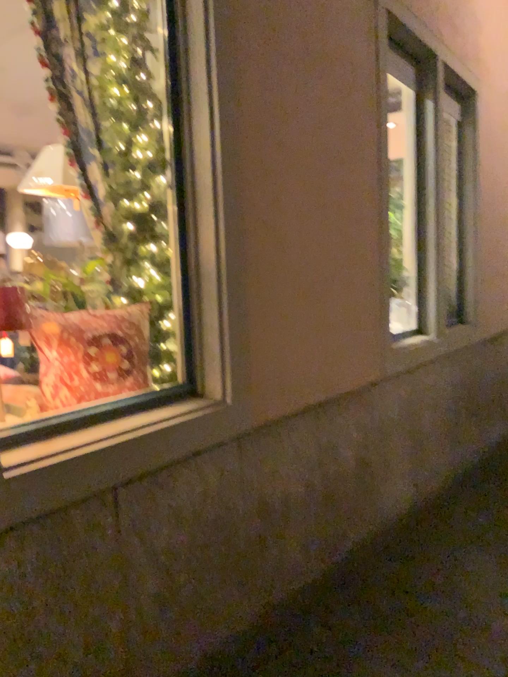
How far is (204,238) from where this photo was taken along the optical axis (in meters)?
2.16

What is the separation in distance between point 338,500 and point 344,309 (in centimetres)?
97

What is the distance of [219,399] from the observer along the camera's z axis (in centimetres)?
217

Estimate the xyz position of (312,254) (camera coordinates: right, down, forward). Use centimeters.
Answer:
(28, -37, 270)

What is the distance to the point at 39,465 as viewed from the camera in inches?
60.2

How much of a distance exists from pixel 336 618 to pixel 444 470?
6.97 feet

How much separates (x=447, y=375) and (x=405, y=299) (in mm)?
680

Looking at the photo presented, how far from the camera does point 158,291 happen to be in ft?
7.40

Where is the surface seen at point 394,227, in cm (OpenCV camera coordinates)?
(103, -75, 410)

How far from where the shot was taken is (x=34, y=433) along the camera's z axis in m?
1.65

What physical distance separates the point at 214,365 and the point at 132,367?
12.4 inches

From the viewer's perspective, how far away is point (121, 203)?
7.24ft

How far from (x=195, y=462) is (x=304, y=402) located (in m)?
0.78

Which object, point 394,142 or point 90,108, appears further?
point 394,142

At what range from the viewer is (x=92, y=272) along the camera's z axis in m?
2.37

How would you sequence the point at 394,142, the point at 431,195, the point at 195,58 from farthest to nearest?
the point at 431,195
the point at 394,142
the point at 195,58

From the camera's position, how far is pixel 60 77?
7.15 feet

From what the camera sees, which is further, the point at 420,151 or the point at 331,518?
the point at 420,151

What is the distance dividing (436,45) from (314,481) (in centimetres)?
342

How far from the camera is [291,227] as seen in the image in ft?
8.35

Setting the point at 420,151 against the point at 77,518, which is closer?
the point at 77,518

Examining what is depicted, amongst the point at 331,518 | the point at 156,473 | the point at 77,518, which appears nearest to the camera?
the point at 77,518

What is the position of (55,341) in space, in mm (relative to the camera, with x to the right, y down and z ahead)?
(-682, 35, 1956)
